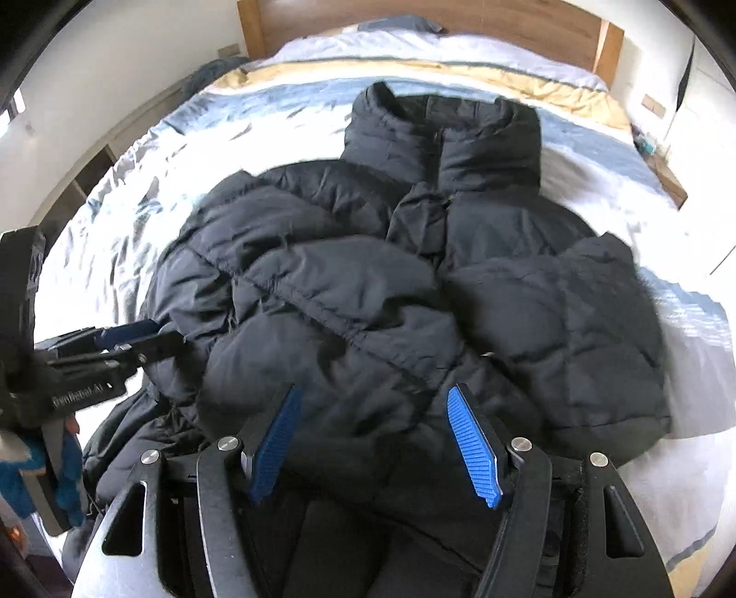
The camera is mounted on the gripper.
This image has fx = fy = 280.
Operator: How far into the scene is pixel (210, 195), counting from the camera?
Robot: Maybe 25.2 centimetres.
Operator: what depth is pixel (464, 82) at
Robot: About 61.1 centimetres from the camera.
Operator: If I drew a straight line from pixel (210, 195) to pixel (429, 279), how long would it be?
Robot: 25.7 centimetres or so.
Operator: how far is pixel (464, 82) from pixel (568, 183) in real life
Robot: About 56.4 centimetres, straight-line.
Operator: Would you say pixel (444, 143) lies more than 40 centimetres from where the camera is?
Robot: No.
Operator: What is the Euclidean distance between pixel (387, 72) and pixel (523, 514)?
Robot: approx 100.3 centimetres
